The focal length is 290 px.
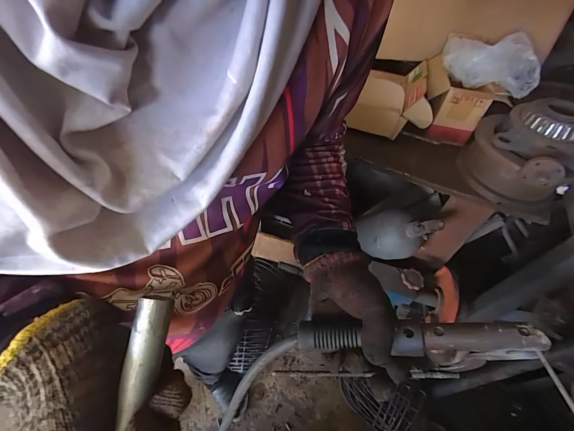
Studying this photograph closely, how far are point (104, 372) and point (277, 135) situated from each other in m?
0.203

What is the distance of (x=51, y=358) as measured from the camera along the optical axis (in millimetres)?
181

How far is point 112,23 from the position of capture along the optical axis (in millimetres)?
126

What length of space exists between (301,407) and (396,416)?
0.318m

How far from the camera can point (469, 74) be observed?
71.3 centimetres

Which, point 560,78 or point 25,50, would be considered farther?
point 560,78

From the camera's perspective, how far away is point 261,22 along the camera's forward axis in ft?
0.506

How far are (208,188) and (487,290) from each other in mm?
995

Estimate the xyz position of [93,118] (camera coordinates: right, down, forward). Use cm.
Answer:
(-9.9, -5.0, 15.1)

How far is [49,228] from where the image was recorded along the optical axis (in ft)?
0.474

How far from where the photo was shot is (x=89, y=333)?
7.91 inches

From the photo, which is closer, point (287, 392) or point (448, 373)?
point (448, 373)

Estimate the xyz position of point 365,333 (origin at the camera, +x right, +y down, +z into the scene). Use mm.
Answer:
(78, 117, 291)

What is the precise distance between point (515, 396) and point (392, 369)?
46.94 inches

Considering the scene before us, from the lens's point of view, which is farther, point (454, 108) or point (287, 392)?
point (287, 392)

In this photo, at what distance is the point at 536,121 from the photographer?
582 mm

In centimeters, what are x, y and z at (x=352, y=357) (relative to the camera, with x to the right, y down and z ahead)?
(6.5, 14.0, 29.1)

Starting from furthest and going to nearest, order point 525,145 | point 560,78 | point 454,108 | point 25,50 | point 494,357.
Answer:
point 560,78, point 454,108, point 525,145, point 494,357, point 25,50

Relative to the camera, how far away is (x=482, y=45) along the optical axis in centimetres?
69.8

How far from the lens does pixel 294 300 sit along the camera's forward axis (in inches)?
50.40

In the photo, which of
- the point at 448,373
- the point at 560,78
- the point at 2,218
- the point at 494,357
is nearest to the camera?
the point at 2,218

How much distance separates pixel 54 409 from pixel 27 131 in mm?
150

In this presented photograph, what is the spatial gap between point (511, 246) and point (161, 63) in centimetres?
115.2
